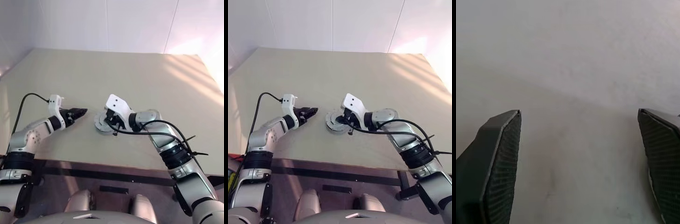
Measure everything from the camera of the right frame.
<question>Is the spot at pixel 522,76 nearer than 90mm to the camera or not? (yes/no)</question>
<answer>No.</answer>
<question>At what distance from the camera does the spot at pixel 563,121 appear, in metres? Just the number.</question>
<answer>0.129</answer>
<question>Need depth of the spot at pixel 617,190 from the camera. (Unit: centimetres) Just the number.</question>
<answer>11.8</answer>
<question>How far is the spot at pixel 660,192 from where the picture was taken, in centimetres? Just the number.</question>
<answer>8.5</answer>
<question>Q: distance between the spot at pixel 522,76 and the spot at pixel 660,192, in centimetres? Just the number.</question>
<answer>8.4</answer>
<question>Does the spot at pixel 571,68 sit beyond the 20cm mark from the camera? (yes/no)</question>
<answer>No.</answer>
